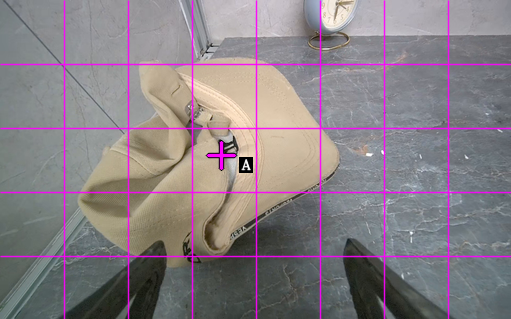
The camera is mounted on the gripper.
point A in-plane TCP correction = Left by 3.0cm, up by 0.9cm
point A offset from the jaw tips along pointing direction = 8.9cm
